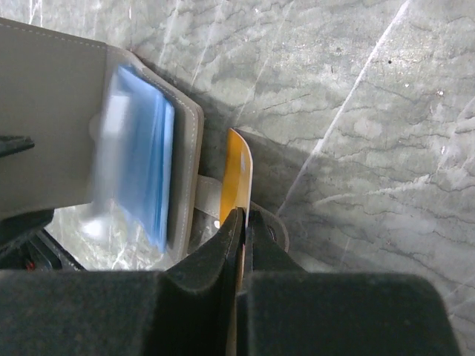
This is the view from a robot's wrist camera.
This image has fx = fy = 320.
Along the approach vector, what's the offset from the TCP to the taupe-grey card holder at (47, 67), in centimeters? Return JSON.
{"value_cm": 7.7}

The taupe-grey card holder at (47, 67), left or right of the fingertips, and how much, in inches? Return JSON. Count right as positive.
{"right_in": -4.4}

